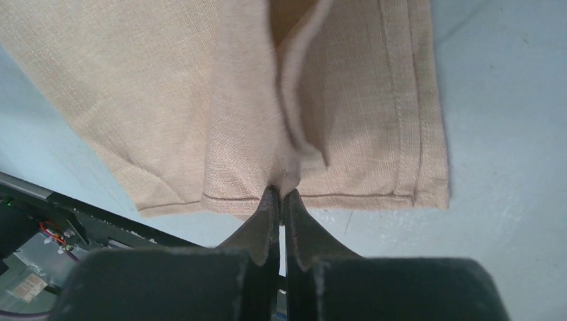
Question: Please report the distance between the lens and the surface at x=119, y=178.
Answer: approximately 26.5 cm

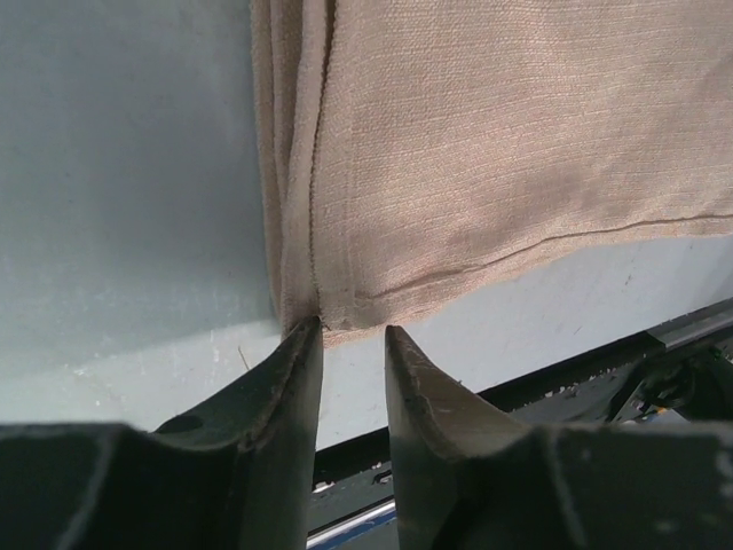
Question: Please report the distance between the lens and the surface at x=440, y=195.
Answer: approximately 15.3 cm

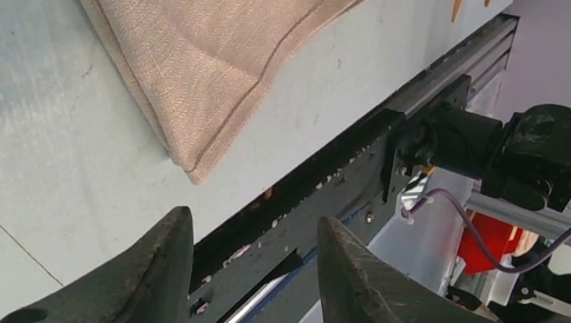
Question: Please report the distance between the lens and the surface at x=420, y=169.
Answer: approximately 52.6 cm

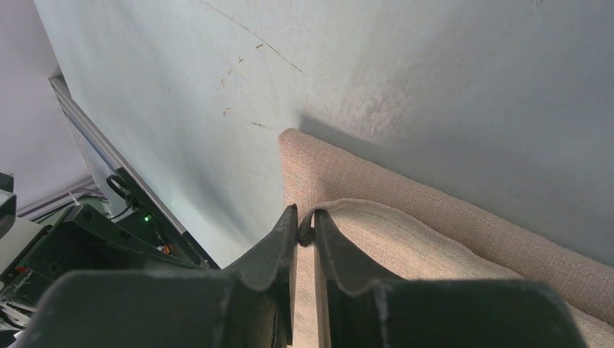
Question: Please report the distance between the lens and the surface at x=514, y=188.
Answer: approximately 10.6 cm

